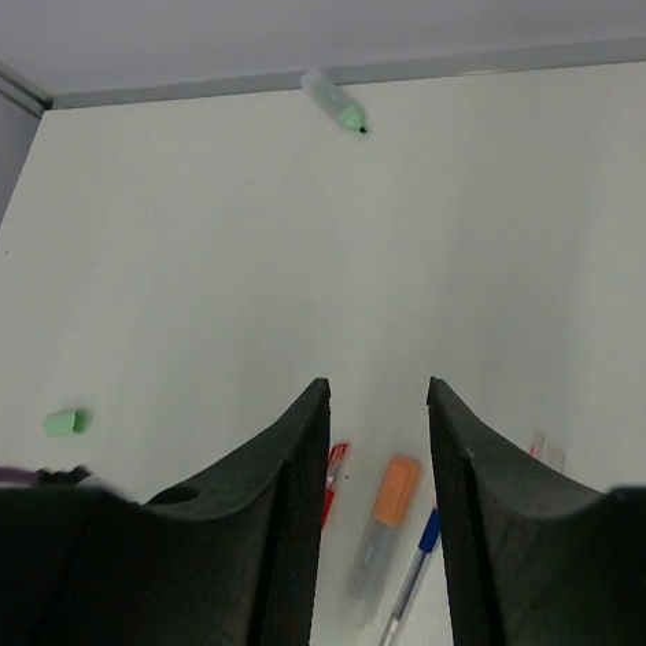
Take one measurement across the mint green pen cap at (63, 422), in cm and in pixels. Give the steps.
Physical span ~ 4.1 cm
Opposite edges: (44, 425), (87, 420)
Apparent span = sqrt((87 - 44)**2 + (425 - 420)**2) = 43 px
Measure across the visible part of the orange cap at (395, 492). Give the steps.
Physical span ~ 4.7 cm
Opposite edges: (386, 522), (407, 457)
Apparent span = sqrt((407 - 386)**2 + (522 - 457)**2) = 68 px
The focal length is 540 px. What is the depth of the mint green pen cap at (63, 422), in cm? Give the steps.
Depth = focal length * physical span / apparent span = 540 * 4.1 / 43 = 51.5 cm
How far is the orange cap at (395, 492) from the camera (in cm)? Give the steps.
Depth = focal length * physical span / apparent span = 540 * 4.7 / 68 = 37.3 cm
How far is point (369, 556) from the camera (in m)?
0.383
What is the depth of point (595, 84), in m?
0.427
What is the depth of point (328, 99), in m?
0.511
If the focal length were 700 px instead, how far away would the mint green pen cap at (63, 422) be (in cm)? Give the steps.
Depth = focal length * physical span / apparent span = 700 * 4.1 / 43 = 66.7 cm
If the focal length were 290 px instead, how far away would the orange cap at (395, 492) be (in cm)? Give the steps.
Depth = focal length * physical span / apparent span = 290 * 4.7 / 68 = 20.0 cm
